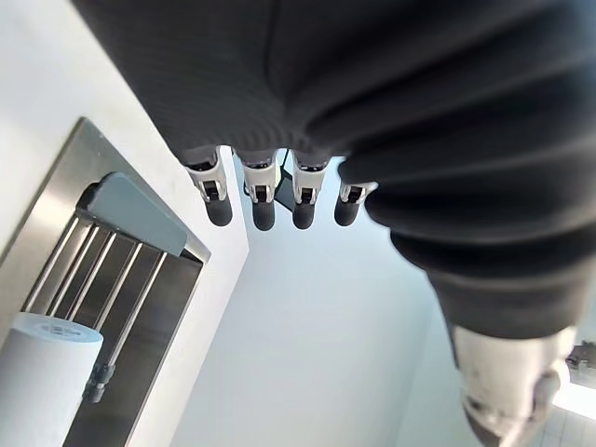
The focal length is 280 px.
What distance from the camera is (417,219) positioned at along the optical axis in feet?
0.23

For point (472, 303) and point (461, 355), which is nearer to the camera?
point (472, 303)

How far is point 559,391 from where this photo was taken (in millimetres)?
127

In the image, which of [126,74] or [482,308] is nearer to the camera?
[126,74]

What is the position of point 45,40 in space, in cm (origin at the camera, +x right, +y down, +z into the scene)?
(-13.2, -9.6, 13.9)

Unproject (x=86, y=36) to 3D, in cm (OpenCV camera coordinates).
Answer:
(-12.9, -11.3, 16.2)

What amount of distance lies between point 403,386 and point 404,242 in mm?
1234

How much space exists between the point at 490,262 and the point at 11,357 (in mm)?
242

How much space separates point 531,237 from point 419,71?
0.04 meters

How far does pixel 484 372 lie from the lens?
0.11 metres

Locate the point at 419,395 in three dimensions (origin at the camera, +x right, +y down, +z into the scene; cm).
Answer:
(44.1, 64.0, 110.5)

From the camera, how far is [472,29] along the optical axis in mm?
44

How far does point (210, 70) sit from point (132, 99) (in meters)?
0.22

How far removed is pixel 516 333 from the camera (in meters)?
0.08

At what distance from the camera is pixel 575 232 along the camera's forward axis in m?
0.06

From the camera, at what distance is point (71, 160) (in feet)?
0.60

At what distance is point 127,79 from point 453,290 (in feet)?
0.32

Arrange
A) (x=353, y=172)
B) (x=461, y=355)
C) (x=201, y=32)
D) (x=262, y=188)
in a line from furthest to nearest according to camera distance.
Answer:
1. (x=262, y=188)
2. (x=461, y=355)
3. (x=353, y=172)
4. (x=201, y=32)

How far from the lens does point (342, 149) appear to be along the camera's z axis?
7.3 cm

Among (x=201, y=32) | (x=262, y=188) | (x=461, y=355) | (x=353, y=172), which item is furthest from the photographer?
(x=262, y=188)

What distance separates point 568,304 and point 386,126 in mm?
65

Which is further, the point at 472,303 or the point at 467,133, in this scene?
the point at 472,303

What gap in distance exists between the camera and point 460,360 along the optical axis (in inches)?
4.56
